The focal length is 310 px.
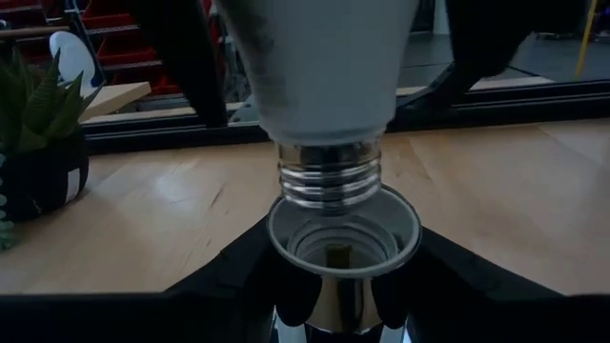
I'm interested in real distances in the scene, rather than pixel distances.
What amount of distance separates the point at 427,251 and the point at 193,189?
23.1cm

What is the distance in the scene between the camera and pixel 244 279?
0.062 metres

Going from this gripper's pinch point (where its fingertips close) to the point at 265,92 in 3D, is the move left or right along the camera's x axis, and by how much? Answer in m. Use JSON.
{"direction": "left", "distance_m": 0.019}

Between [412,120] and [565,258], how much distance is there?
0.200m

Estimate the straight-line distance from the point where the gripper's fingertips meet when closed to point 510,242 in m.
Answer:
0.123

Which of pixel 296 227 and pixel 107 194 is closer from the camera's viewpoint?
pixel 296 227

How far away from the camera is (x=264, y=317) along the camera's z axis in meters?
0.077

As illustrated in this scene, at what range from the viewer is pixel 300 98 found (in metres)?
0.061

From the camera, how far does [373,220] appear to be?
0.077m

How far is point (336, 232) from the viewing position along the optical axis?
76 millimetres

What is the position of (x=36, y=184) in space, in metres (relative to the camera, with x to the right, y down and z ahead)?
(-0.205, 0.008, 0.231)

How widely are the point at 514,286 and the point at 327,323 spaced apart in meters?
0.042

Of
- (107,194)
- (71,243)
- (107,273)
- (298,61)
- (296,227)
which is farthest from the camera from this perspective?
(107,194)

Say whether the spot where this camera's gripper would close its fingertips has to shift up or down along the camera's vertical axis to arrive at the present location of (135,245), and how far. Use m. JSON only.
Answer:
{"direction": "down", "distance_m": 0.029}

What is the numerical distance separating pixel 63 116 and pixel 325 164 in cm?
25.9

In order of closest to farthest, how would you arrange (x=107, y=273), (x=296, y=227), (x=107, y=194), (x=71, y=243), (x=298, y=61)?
(x=298, y=61), (x=296, y=227), (x=107, y=273), (x=71, y=243), (x=107, y=194)

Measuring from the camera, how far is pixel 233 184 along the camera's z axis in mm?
269

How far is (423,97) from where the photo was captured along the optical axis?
32.6cm

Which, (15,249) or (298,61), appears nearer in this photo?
(298,61)

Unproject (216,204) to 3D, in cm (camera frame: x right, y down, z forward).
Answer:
(-7.1, 2.4, 24.2)

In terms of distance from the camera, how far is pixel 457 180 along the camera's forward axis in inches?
9.28

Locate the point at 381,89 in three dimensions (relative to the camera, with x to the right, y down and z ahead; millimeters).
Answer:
(15, -17, 61)

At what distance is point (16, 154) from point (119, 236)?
9.4 cm

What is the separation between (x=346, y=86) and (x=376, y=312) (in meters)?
0.054

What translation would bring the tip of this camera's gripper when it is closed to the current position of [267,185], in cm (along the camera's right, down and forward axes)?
(-4.4, -0.9, 15.1)

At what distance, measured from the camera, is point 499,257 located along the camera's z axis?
0.535 feet

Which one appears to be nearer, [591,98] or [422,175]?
[422,175]
